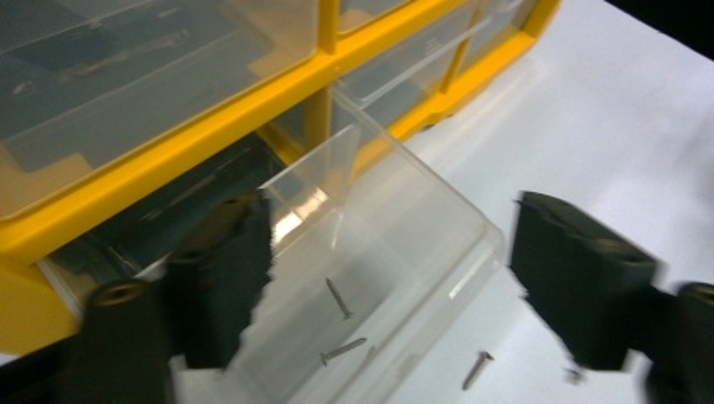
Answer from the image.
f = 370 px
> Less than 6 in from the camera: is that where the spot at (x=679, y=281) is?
No.
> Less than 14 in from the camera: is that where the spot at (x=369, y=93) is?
Yes.
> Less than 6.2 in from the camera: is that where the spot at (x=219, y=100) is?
Yes.
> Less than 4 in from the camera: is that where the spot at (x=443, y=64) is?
No.
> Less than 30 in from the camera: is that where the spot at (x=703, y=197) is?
Yes.
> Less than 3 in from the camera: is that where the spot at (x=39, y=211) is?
No.
